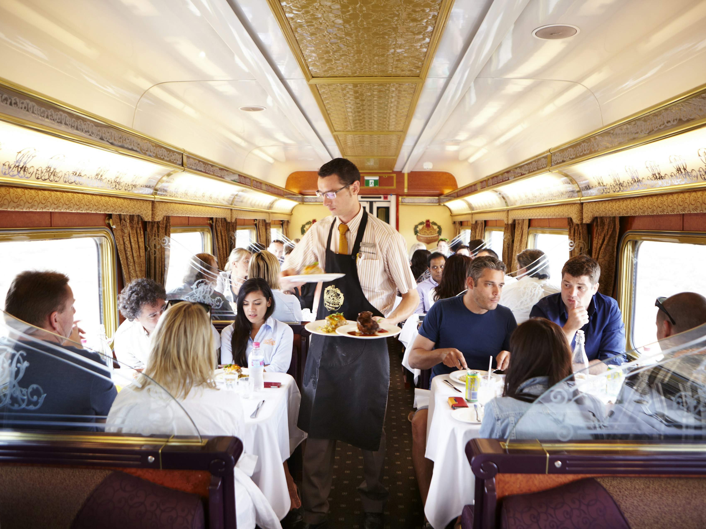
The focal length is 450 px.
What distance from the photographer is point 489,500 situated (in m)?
1.56

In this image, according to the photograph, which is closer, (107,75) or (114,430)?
(114,430)

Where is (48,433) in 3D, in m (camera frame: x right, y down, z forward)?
(-1.13, 0.63, 1.72)

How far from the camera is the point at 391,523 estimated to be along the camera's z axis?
9.90 ft

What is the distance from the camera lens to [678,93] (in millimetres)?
3173

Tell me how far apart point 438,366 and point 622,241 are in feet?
8.73

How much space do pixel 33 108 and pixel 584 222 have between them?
202 inches

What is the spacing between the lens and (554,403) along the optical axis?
162 cm

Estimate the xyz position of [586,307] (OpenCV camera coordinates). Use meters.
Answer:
(1.78, 0.33, 3.42)

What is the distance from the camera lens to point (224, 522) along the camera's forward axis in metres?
1.63

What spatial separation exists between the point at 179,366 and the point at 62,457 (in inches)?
24.8

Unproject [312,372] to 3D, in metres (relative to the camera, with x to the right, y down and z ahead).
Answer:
(-0.27, 0.71, 3.00)

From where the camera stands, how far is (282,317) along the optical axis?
15.2ft

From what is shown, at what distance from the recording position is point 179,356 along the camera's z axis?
87.1 inches

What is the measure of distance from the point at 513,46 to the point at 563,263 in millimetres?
3705

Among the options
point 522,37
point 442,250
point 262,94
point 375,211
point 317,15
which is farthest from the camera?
point 375,211

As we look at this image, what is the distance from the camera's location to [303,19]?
8.91 feet

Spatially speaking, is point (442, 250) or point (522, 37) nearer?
point (522, 37)

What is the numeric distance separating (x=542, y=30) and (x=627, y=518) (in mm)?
3007

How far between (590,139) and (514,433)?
3.19m

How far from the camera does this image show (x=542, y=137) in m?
6.01

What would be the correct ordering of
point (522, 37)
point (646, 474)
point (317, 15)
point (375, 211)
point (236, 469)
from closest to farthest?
1. point (646, 474)
2. point (236, 469)
3. point (317, 15)
4. point (522, 37)
5. point (375, 211)

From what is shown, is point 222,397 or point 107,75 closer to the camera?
point 222,397
